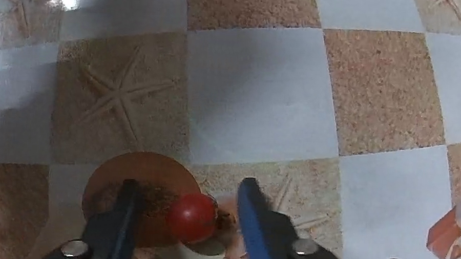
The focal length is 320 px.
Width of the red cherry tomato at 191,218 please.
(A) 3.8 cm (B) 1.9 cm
B
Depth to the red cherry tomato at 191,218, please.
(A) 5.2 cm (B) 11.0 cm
B
